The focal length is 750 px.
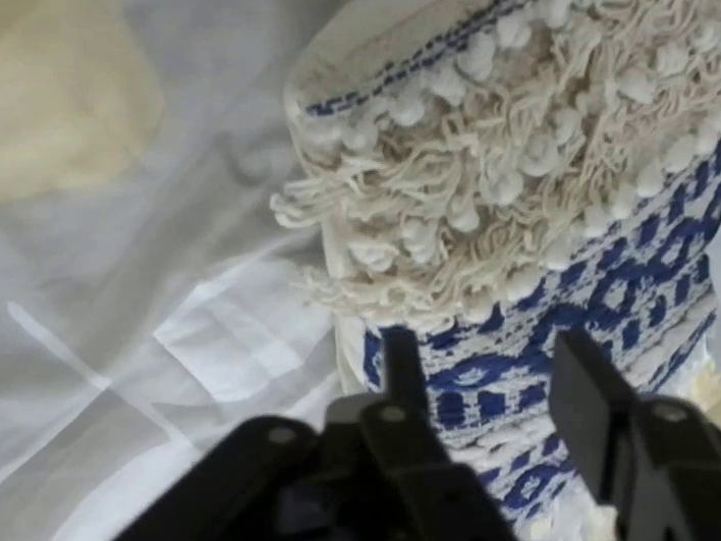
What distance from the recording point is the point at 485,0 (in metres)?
0.253

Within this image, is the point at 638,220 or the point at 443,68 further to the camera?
the point at 638,220

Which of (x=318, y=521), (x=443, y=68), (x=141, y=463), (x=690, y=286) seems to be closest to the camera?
(x=318, y=521)

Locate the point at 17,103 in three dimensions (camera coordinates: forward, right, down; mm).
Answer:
(246, -113, -55)

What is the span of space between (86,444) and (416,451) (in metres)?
0.231

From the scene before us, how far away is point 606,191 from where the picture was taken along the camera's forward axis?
0.296m

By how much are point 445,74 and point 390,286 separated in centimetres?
8.0

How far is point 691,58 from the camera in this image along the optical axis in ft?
1.005

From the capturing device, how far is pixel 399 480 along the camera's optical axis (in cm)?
10.0

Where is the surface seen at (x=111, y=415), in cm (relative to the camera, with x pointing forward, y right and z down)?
(31.0, -10.5, 6.1)

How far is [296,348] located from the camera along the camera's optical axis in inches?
14.84

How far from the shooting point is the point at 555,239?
0.950 ft

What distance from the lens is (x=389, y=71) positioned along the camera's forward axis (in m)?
0.239

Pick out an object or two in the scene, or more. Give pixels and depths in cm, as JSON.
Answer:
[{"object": "pillow", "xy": [538, 176], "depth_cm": 27.2}]

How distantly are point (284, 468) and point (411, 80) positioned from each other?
0.522 ft

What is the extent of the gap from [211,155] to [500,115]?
117mm

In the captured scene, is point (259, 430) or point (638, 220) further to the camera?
point (638, 220)

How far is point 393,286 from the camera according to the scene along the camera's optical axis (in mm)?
280
